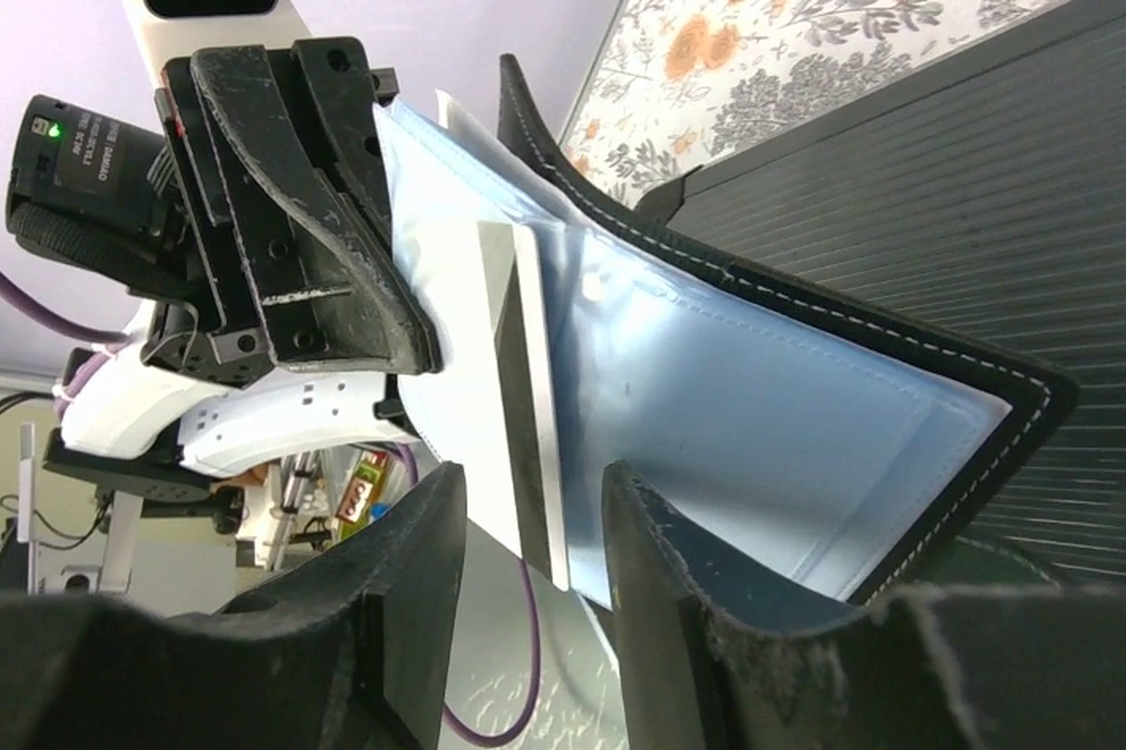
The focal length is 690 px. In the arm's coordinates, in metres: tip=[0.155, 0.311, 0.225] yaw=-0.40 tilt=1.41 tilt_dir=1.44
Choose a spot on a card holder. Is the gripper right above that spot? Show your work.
Card holder: at (822, 423)
Spot straight below the gripper: (861, 519)
Gap right in the image ≈ 0.050 m (as if seen from straight overhead; perspective puts the point's pixel left of the landing spot)
Gap up in the image ≈ 0.003 m
Image right, in the arm's axes = (cos(yaw), sin(yaw)) = (cos(-0.40), sin(-0.40)) = (0.921, -0.389)
Image up, in the arm's axes = (-sin(yaw), cos(yaw)) = (0.389, 0.921)
Move = gap right × image right + gap up × image up = 0.050 × (0.921, -0.389) + 0.003 × (0.389, 0.921) = (0.047, -0.017) m
Goal = tip + move = (0.155, 0.311) + (0.047, -0.017) = (0.202, 0.294) m
Distance to move = √(0.047² + (-0.017)²) = 0.050 m
Lined up (within 0.02 m)? 0.050 ≥ 0.02, so no
